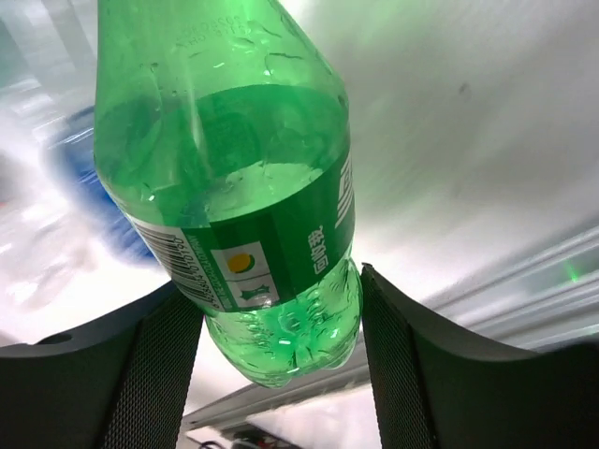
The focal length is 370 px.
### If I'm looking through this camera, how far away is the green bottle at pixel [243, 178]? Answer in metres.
0.083m.

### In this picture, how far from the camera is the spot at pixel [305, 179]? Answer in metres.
0.082m.

